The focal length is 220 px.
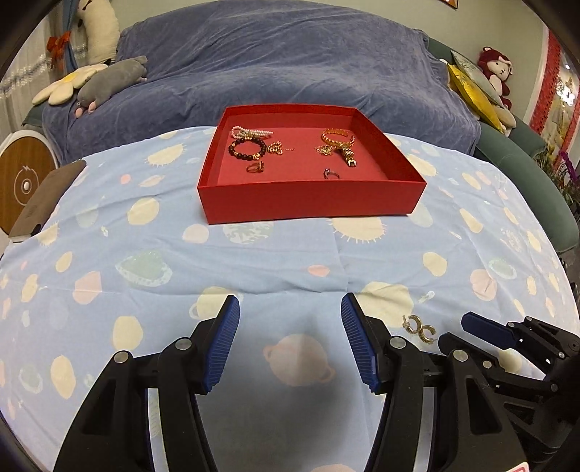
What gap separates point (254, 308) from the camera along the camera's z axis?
0.173m

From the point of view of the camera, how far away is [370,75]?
832mm

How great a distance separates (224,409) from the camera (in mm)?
122

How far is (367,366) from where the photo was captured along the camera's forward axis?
0.241ft

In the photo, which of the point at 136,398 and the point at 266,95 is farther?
the point at 266,95

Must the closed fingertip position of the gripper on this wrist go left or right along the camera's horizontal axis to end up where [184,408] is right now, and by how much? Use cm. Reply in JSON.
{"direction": "left", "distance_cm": 3.0}

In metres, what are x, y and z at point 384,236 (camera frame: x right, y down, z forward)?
(0.102, -0.008, 0.230)

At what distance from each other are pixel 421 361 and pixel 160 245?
23.2 centimetres

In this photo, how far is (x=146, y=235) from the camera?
0.210 metres

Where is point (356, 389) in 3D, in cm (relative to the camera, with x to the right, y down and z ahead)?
(4.9, 10.7, 13.6)

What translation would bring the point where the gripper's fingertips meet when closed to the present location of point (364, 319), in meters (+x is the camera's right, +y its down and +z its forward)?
(0.034, 0.000, -0.035)

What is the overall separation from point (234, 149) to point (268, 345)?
28.7 cm

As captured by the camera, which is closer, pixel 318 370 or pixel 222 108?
pixel 318 370

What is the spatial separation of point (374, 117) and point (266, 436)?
0.960 meters

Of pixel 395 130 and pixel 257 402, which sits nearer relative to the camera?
pixel 257 402

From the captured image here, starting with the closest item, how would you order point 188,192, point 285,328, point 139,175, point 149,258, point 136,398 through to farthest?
point 136,398
point 285,328
point 149,258
point 188,192
point 139,175

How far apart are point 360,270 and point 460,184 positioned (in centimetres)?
31.7

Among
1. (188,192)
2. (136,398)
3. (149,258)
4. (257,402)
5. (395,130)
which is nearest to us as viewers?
(136,398)

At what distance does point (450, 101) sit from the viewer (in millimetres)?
816

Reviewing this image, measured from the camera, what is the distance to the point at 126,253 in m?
0.191

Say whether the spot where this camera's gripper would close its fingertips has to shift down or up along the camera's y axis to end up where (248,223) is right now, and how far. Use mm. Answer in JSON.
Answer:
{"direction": "up", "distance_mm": 56}

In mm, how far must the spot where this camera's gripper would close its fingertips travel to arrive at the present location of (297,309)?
49

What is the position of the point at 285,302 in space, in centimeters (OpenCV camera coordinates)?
(-0.5, 4.7, 17.9)

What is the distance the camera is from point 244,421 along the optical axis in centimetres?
11.8

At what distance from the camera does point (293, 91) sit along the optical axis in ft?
2.219

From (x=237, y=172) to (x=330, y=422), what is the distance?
0.957 ft

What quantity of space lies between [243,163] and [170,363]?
284 millimetres
